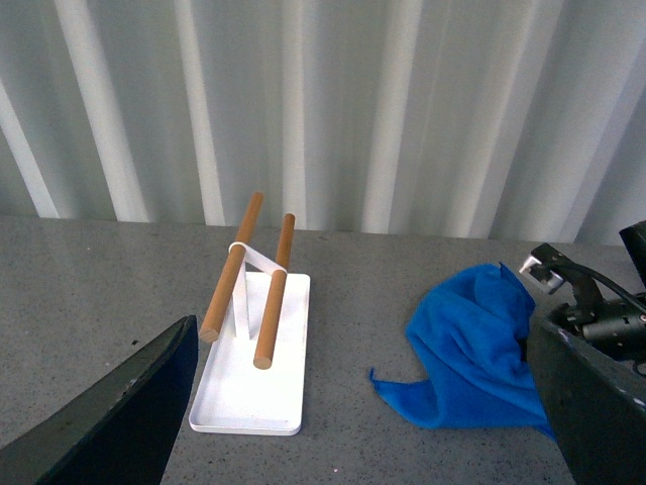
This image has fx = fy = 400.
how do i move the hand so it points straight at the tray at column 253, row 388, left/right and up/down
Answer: Aiming the tool tip at the tray at column 253, row 388 without moving forward requires 8.1 cm to the left and 27.1 cm down.
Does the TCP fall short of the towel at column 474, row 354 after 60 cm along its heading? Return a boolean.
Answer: False
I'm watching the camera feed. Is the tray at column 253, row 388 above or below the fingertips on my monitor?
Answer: In the camera image, the tray at column 253, row 388 is below the fingertips.
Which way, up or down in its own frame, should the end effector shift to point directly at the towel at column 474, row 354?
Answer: To aim directly at the towel at column 474, row 354, the end effector must shift, in its own frame, down.
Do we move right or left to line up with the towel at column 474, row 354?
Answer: Relative to the gripper, the towel at column 474, row 354 is on the right.
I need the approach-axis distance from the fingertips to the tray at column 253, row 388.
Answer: The approach depth from the fingertips to the tray at column 253, row 388 is about 21.6 cm.
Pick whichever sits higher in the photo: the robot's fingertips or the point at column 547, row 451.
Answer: The robot's fingertips are higher in the photo.
